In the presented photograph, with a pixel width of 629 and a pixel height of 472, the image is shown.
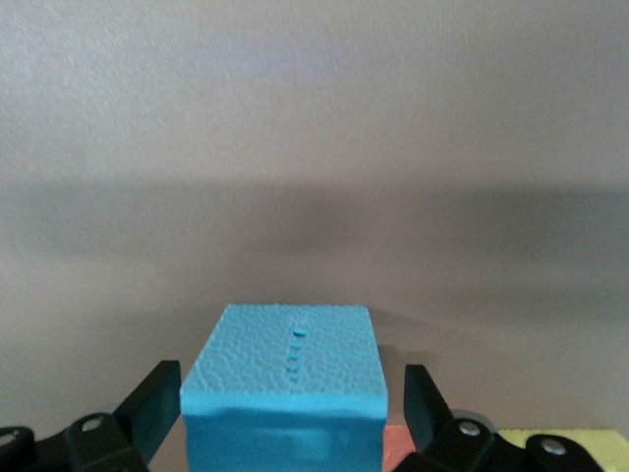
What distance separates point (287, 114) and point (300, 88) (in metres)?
0.010

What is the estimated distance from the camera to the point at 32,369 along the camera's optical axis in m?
0.171

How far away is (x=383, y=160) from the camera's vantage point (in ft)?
0.470

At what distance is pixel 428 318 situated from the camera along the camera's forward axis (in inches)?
6.25

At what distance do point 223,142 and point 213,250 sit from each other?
4.3cm

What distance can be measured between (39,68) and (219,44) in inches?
2.66

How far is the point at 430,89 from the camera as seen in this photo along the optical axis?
0.449ft

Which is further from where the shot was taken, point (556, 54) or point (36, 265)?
point (36, 265)

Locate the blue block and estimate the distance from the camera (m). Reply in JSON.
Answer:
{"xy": [286, 380], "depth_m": 0.108}

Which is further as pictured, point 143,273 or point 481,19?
point 143,273

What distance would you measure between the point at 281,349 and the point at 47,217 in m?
0.112

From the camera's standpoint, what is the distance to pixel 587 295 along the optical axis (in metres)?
0.155

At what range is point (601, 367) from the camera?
0.534 feet

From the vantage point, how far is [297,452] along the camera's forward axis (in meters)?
0.106

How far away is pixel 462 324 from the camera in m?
0.159

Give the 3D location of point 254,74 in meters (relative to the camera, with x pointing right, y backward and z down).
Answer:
(-0.023, -0.137, -0.060)

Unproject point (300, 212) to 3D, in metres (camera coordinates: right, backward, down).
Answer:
(-0.007, -0.149, -0.011)
